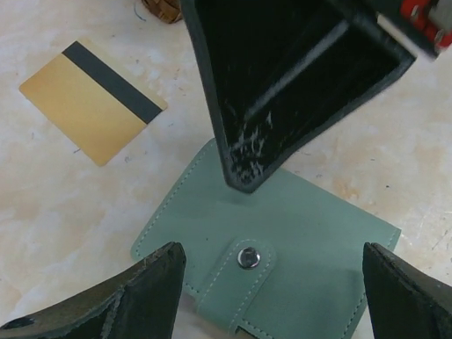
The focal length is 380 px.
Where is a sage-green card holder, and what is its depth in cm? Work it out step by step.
Pixel: (274, 240)
Opposite edges: (223, 328), (298, 178)
Apparent size = sqrt((298 - 223)^2 + (328 - 178)^2) = 168 px
True size ≈ 7.7 cm
Depth = focal length * true size / apparent size = 380 * 7.7 / 168 = 17.4 cm
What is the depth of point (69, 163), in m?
0.216
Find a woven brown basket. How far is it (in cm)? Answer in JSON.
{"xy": [168, 10], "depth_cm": 23.9}
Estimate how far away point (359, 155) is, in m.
0.206
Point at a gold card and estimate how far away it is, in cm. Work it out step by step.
Pixel: (93, 99)
Opposite edges: (61, 130), (122, 67)
Apparent size = sqrt((122 - 61)^2 + (130 - 67)^2) = 88 px
True size ≈ 5.4 cm
Depth = focal length * true size / apparent size = 380 * 5.4 / 88 = 23.3 cm
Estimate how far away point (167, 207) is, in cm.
18.0
